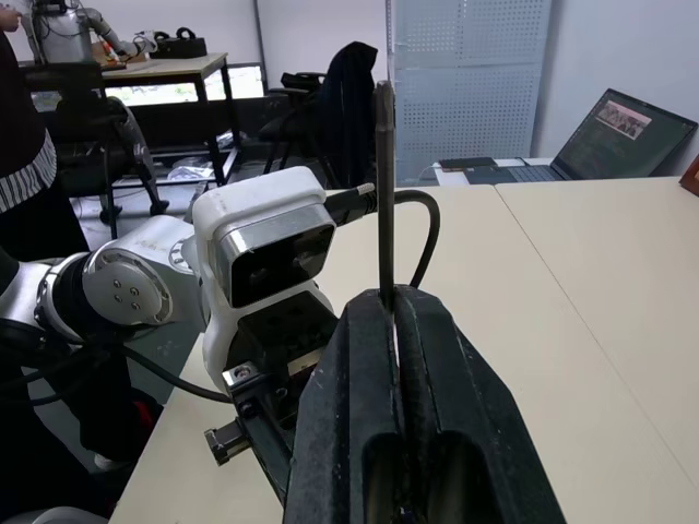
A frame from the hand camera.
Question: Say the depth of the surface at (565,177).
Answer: 120.5 cm

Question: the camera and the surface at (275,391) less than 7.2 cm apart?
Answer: nope

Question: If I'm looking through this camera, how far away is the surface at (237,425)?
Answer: 17.2 cm

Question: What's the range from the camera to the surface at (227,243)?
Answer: 13.6 cm

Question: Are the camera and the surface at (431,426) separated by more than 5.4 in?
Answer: nope

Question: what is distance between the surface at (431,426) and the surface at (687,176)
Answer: 88.8 cm

